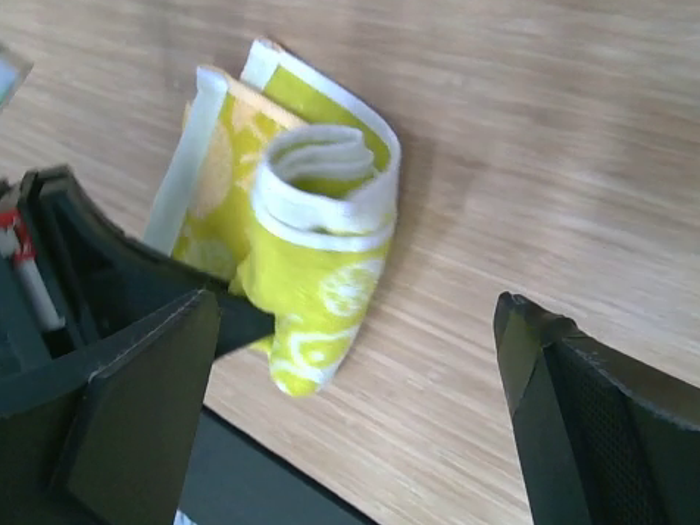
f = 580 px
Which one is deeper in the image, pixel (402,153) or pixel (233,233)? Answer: pixel (233,233)
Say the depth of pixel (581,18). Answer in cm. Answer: 18.4
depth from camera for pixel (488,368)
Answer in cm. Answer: 24.8
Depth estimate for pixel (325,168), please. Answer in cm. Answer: 22.6
